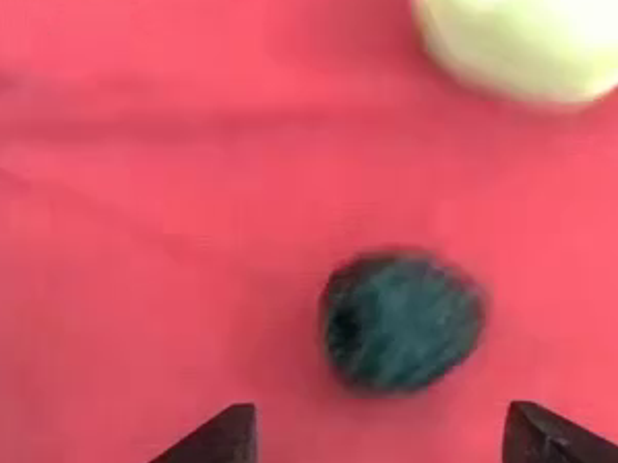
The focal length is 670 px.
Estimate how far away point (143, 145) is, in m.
0.12
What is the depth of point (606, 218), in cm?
12.4
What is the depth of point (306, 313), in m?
0.12
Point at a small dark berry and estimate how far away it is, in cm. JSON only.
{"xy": [404, 304], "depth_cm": 10.8}
